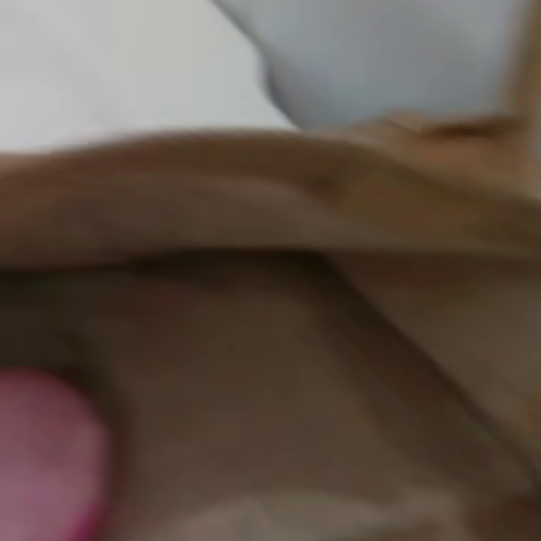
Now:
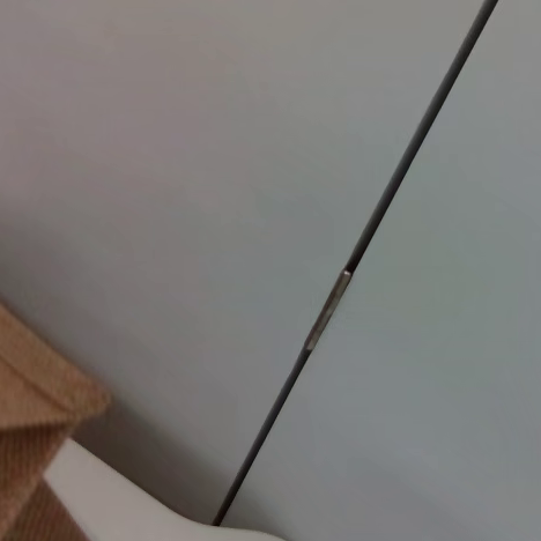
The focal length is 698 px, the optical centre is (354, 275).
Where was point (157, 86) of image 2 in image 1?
out of view
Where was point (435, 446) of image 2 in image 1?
out of view
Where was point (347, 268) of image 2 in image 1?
out of view
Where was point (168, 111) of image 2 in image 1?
out of view
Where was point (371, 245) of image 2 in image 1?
out of view
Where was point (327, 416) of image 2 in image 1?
out of view
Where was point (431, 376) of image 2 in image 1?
out of view
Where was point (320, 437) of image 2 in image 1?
out of view
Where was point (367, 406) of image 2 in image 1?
out of view
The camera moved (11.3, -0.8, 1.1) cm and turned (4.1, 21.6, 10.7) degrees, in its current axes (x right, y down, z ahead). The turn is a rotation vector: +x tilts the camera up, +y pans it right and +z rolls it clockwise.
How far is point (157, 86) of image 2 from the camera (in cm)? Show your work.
In image 1: out of view, so can't triangulate
Depth: about 28.3 cm
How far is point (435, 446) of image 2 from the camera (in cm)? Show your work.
In image 1: out of view, so can't triangulate
Depth: about 30.2 cm
